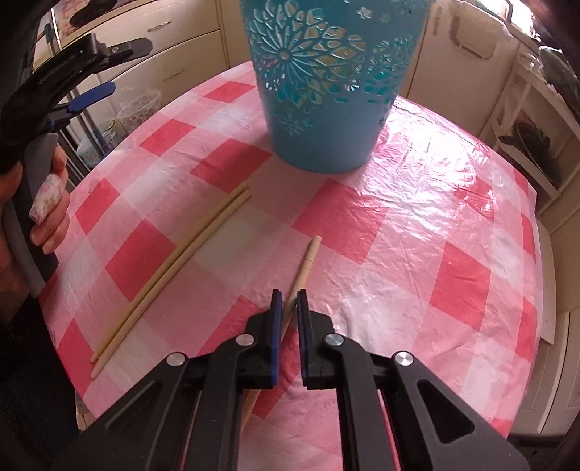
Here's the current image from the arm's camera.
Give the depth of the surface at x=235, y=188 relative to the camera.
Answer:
0.171 meters
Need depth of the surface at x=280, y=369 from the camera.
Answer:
0.112 meters
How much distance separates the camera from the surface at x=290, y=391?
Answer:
0.104 meters
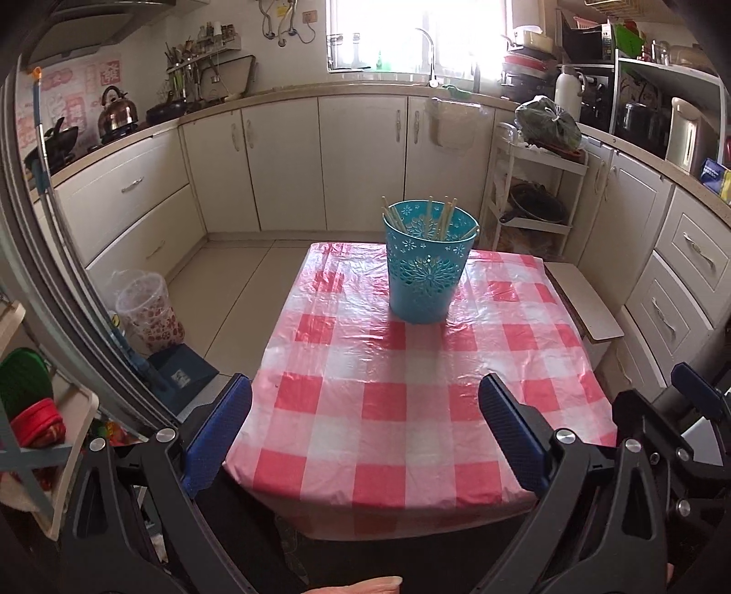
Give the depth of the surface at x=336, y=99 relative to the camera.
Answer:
0.945 meters
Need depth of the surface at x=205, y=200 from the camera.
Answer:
1.294 meters
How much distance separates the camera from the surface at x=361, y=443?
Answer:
0.290 meters
